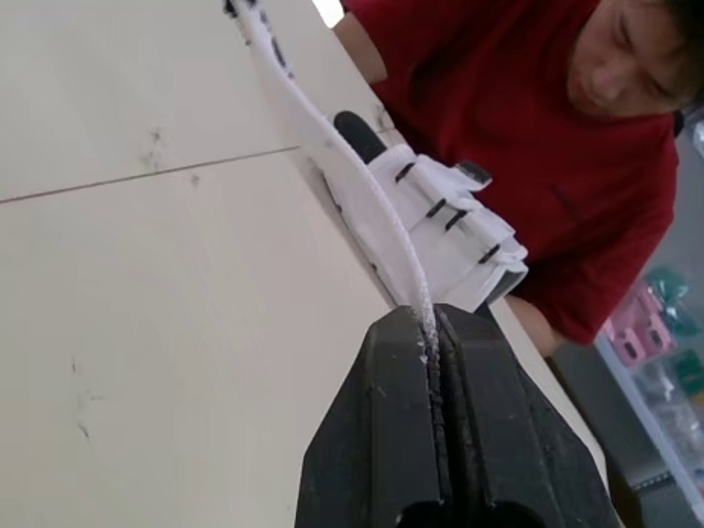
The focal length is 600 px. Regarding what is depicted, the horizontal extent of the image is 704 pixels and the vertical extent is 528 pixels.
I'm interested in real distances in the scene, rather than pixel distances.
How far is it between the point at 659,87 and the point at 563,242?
0.867 feet

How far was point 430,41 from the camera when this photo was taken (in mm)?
778

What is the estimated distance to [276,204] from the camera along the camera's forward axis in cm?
30.3

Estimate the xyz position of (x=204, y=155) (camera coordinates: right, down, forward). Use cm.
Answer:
(-6.6, -4.8, 27.0)

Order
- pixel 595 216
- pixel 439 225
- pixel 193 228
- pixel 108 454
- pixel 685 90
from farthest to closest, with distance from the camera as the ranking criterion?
pixel 595 216 > pixel 685 90 > pixel 439 225 > pixel 193 228 > pixel 108 454

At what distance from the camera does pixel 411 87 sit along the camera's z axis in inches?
32.63

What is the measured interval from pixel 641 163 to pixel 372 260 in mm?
576

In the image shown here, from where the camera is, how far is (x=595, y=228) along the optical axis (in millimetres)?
809

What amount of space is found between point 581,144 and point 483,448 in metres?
0.79

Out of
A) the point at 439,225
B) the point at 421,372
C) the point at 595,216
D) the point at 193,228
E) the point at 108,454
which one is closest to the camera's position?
the point at 421,372

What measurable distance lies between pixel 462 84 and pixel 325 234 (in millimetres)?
539

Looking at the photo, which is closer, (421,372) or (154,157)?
(421,372)

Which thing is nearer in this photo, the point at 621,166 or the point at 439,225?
the point at 439,225

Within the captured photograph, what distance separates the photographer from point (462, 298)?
1.123ft

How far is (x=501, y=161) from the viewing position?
80.3 cm

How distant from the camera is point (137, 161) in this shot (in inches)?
9.02

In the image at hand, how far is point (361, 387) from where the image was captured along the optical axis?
2.83 inches

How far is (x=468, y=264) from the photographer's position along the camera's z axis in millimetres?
340

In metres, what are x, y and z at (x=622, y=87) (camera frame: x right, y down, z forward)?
(0.301, -0.196, 0.654)

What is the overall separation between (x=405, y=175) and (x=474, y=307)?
85 mm

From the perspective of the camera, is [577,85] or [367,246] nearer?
[367,246]

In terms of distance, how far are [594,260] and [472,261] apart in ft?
1.80

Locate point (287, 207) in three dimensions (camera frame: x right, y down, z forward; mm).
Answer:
(-33, -29, 311)
